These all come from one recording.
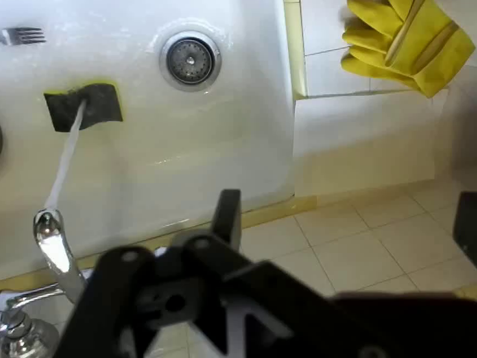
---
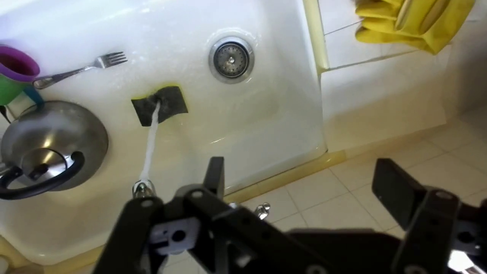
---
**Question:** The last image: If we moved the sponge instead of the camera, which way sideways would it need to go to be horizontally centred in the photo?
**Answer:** right

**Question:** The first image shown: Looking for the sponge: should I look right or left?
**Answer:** left

